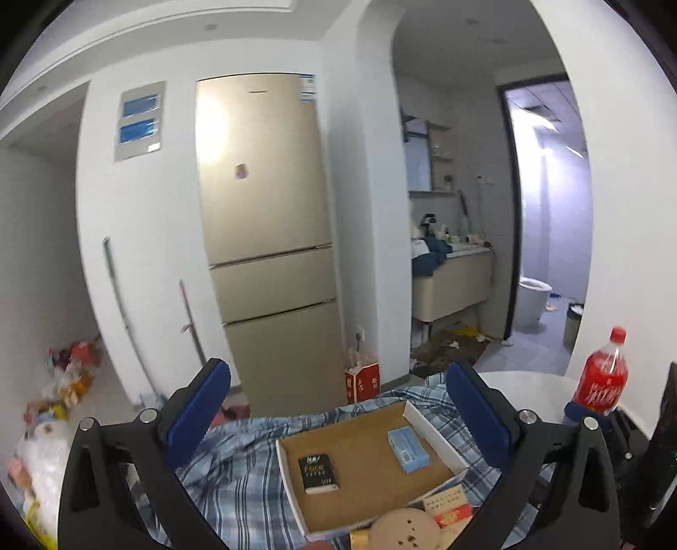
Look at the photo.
Q: I'd like to know which is nearer the camera: the bathroom doorway at (x=545, y=212) or the box at (x=363, y=478).
A: The box.
Q: What's the depth of the spot at (x=340, y=137) in this frame?
A: 137.9 cm.
Q: What's the z-distance of the spot at (x=510, y=323) from the camera?
A: 188.0 cm.
Q: Distance of the box at (x=363, y=478) relative to the spot at (x=424, y=488)?
A: 9.5 cm.
Q: does the spot at (x=312, y=261) sit further than 60 cm away from the lens
Answer yes or no.
A: Yes.
